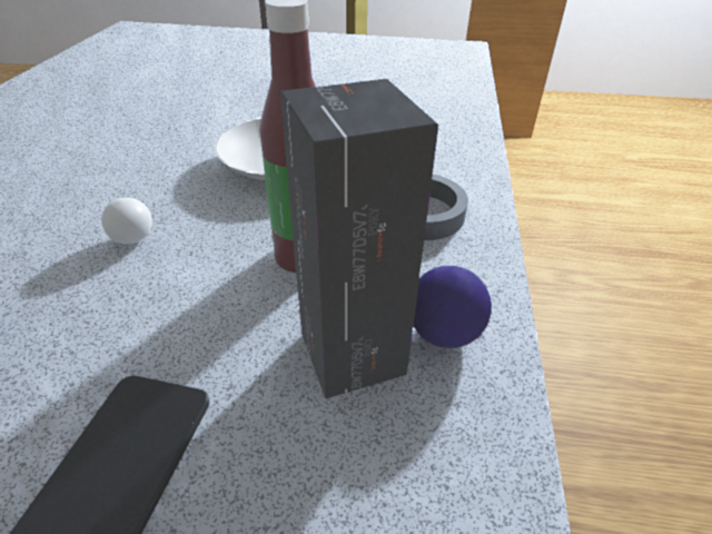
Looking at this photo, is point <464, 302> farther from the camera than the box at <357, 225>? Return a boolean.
true
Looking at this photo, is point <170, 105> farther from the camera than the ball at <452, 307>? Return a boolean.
true
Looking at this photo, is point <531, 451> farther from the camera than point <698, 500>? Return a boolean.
false
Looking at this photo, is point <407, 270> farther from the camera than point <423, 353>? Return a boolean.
false
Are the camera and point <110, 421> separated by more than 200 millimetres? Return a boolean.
true
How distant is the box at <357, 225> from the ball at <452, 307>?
127 millimetres
